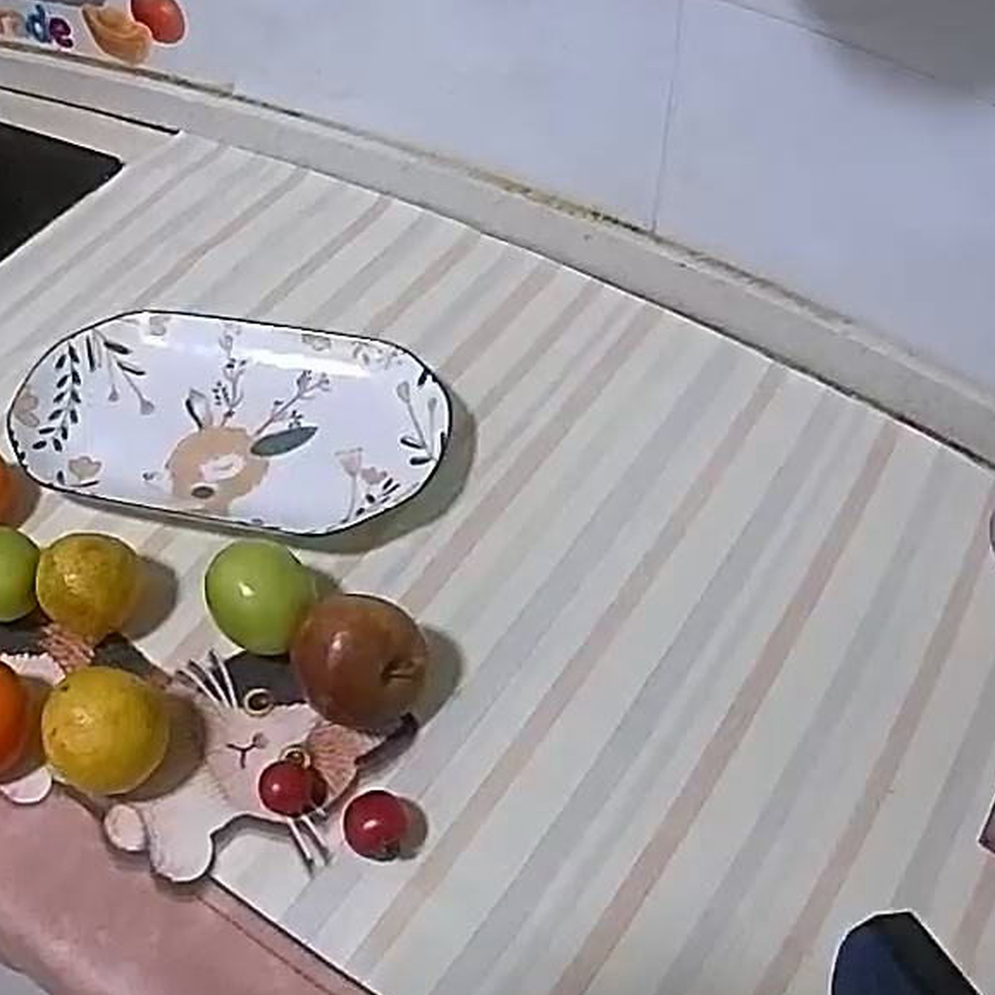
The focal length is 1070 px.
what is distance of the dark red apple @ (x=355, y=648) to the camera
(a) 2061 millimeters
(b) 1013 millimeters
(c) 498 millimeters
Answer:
c
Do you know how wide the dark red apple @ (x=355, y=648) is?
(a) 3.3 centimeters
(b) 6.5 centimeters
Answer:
b
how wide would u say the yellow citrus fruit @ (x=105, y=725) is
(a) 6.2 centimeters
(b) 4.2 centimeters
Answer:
a
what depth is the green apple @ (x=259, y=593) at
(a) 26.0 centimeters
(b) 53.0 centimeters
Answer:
b
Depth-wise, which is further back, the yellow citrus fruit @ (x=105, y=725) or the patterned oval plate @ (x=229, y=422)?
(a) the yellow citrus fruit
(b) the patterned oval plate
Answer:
b
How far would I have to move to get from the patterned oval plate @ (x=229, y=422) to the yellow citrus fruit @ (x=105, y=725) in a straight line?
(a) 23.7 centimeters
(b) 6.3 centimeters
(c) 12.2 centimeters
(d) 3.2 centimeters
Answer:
a
